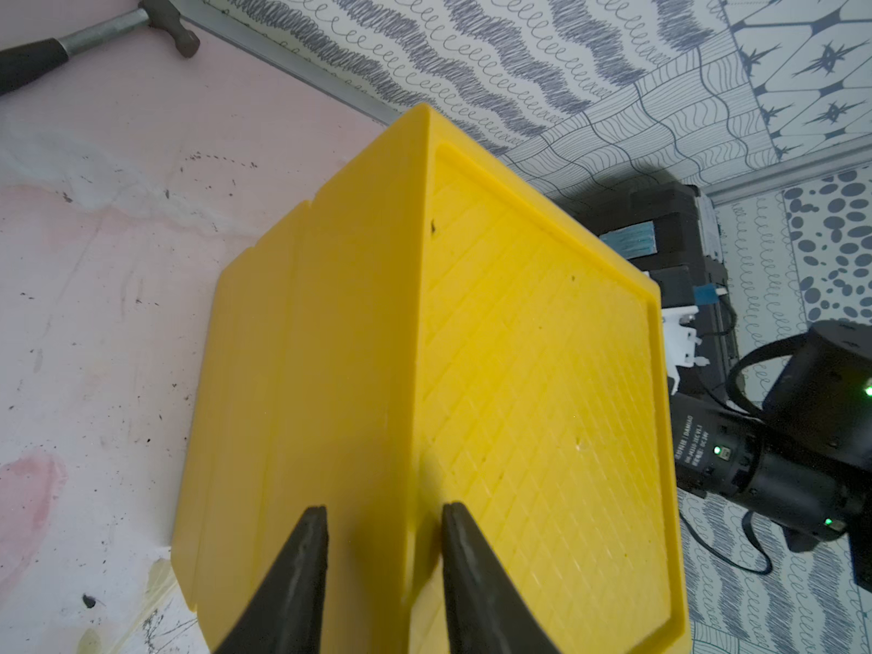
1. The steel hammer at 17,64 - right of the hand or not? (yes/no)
no
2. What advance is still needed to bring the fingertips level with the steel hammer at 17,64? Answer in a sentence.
The gripper's remaining advance to be level with the steel hammer at 17,64 is 0.195 metres.
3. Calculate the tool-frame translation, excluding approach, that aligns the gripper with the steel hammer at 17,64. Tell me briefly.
It's 0.218 metres left and 0.117 metres up.
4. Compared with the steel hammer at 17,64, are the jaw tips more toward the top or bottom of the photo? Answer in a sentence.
The jaw tips are closer to the bottom edge than the steel hammer at 17,64.
